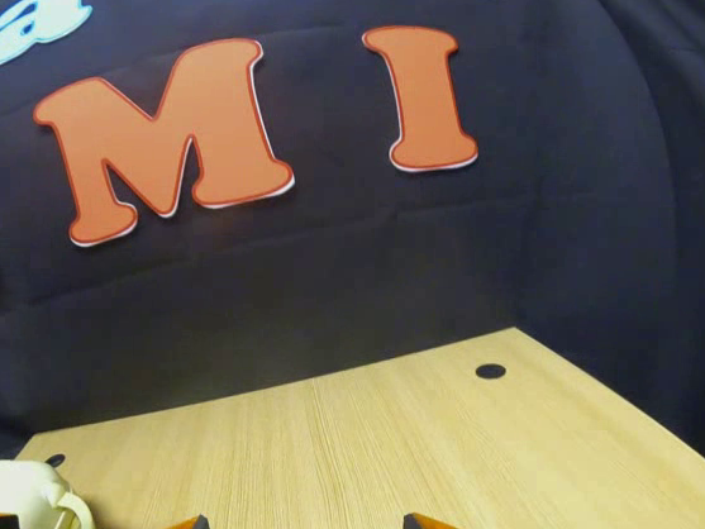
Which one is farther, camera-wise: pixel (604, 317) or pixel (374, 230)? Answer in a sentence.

Of pixel (604, 317) and pixel (374, 230), the one sitting further away is pixel (604, 317).

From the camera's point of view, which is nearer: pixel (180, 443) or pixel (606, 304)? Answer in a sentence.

Checking pixel (180, 443) against pixel (606, 304), the one with less depth is pixel (180, 443).

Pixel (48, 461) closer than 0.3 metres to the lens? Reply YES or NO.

NO

